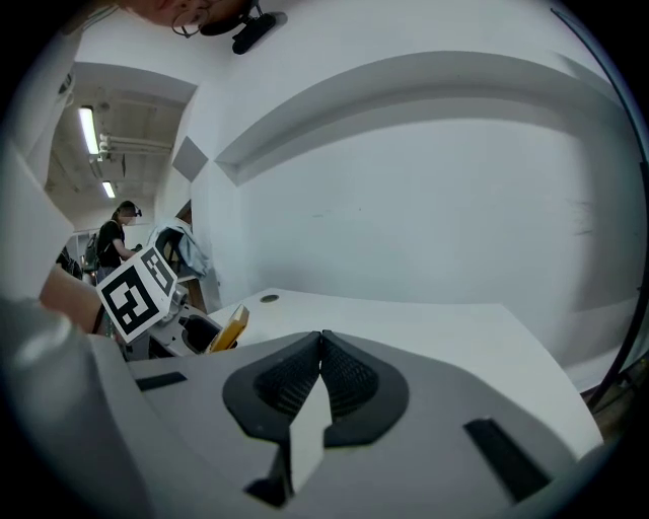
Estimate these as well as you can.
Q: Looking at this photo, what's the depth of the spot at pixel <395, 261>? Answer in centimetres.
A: 48.4 centimetres
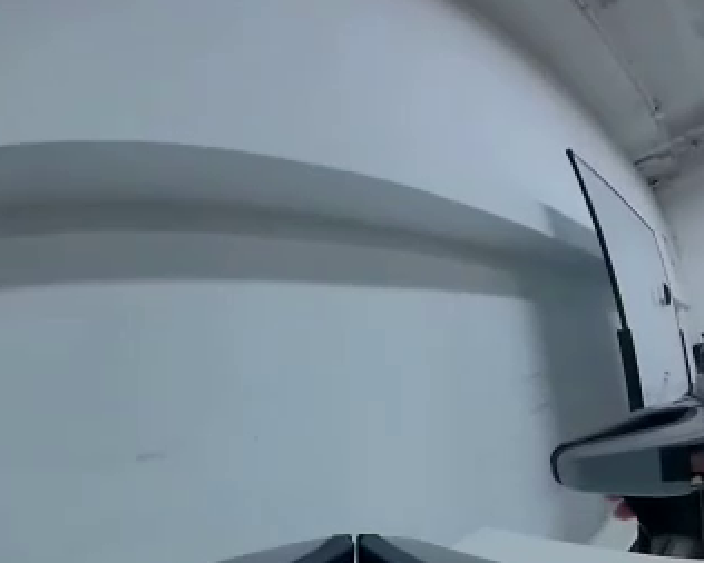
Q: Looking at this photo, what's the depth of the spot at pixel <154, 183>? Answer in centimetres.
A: 52.9 centimetres
